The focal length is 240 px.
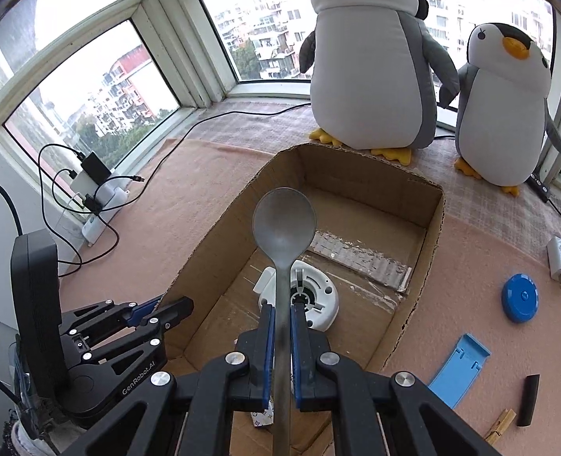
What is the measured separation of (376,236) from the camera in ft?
0.742

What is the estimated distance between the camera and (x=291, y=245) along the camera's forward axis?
0.130 meters

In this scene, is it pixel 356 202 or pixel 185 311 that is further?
pixel 356 202

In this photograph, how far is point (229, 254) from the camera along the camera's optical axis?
0.753ft

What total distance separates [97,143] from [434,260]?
63.7 centimetres

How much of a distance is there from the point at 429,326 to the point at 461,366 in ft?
0.166

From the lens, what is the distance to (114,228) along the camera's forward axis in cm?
37.5

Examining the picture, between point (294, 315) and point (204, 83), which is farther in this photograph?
point (204, 83)

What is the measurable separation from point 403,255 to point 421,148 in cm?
16.2

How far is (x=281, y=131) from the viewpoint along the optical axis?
0.385m

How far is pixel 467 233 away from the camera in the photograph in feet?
0.663

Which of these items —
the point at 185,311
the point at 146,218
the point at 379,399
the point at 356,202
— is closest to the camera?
the point at 379,399

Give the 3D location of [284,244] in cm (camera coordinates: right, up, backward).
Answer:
(0.2, -0.9, -13.1)

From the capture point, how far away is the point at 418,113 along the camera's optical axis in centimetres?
22.8

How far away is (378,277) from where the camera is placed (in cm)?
20.3

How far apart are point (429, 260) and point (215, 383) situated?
0.154m

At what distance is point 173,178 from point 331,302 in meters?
0.349

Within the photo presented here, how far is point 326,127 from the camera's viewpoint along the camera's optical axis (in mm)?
313

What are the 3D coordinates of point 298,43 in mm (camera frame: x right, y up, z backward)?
(33, 355, -364)

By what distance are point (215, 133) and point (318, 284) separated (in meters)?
0.389

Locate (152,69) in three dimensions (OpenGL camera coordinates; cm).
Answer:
(-30.5, 38.9, -43.0)

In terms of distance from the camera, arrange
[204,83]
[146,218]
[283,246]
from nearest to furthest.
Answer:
[283,246] → [146,218] → [204,83]

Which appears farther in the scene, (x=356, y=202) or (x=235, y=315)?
(x=356, y=202)
